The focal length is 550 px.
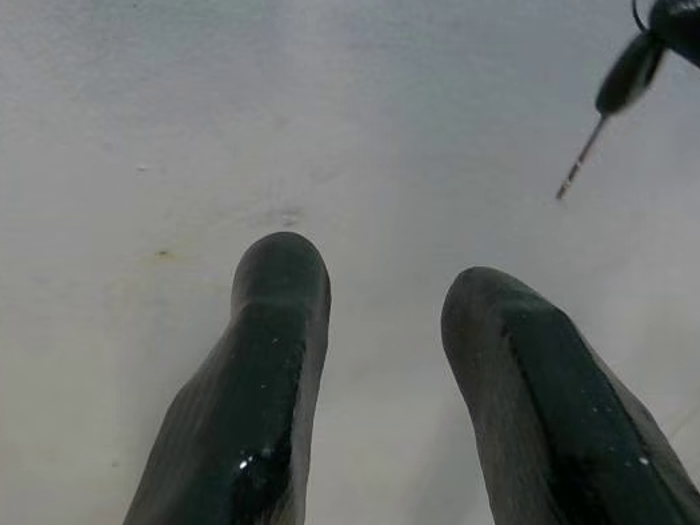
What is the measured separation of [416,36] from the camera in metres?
0.266

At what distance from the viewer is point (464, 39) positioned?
272 mm

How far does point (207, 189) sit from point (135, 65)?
76 millimetres

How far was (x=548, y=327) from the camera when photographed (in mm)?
72

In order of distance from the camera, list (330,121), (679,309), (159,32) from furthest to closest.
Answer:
(679,309) → (330,121) → (159,32)

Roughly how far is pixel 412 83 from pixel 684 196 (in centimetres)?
21.8

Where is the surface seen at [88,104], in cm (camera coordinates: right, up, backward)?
(-12.5, 7.6, -25.7)

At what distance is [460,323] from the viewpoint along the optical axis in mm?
99

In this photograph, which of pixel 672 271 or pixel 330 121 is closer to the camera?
pixel 330 121

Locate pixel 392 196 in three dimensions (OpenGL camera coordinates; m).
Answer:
(0.026, 0.040, -0.328)

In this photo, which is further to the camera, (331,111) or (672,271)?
(672,271)

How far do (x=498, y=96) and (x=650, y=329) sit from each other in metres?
0.290

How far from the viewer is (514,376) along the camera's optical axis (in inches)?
2.71

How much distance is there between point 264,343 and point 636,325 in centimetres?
47.1

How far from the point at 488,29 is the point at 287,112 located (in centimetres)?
11.1

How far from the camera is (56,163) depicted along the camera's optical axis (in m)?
0.274

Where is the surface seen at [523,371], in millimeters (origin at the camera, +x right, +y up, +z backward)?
(21, -13, -67)

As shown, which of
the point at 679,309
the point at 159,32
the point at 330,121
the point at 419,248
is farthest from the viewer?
the point at 679,309

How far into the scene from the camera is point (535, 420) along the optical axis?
0.062m

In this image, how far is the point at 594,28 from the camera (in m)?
0.280

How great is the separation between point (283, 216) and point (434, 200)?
3.66 inches

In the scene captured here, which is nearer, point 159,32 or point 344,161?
point 159,32

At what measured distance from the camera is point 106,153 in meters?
0.276
